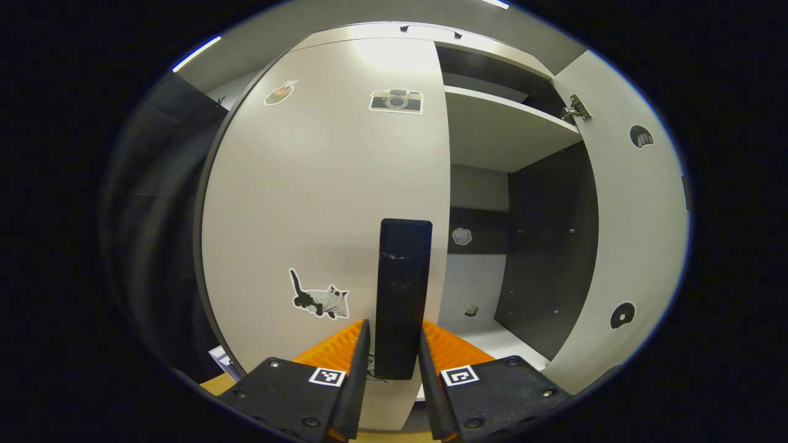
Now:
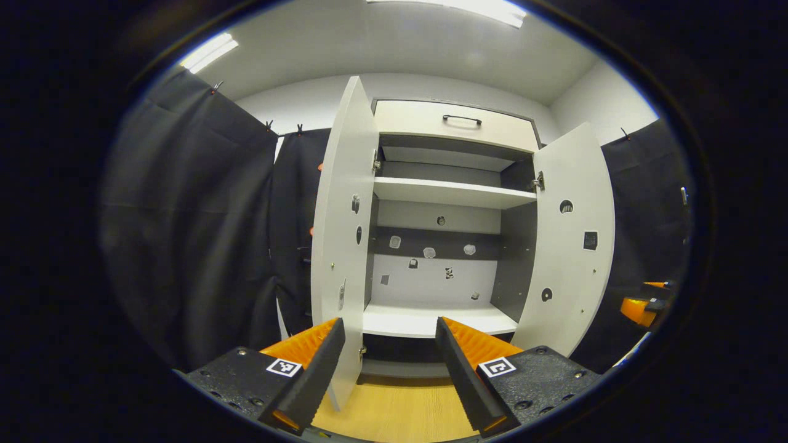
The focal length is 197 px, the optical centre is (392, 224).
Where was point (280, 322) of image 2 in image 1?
hidden
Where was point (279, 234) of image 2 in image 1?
hidden
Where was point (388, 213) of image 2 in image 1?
hidden
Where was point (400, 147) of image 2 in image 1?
hidden
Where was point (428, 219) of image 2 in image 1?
hidden
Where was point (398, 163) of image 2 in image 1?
hidden
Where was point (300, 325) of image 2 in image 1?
hidden
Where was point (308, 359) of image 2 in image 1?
on the gripper
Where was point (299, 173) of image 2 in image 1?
hidden
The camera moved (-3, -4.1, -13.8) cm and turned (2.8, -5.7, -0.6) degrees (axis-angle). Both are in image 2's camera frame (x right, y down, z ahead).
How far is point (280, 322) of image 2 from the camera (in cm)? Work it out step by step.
Same point in image 1: hidden, so can't triangulate
Depth ≈ 86.1 cm
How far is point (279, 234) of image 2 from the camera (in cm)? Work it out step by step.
Same point in image 1: hidden, so can't triangulate
Depth ≈ 88.2 cm
